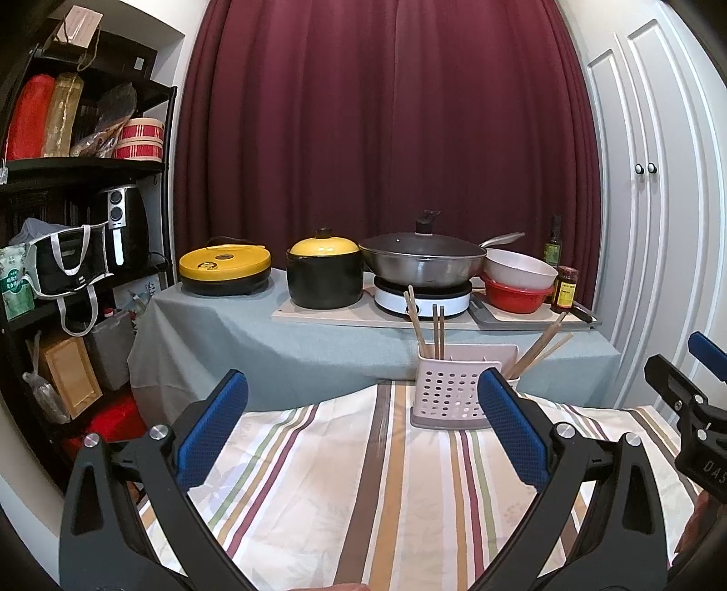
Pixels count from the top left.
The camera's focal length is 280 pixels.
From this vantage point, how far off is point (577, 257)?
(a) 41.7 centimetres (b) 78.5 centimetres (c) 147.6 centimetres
b

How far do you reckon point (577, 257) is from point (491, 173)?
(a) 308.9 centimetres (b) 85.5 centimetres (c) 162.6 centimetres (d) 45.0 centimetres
d

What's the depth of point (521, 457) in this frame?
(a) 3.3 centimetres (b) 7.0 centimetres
b

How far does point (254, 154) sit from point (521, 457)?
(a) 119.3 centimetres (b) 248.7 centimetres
a

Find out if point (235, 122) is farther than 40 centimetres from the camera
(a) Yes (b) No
a

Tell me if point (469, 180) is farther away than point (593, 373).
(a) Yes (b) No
a

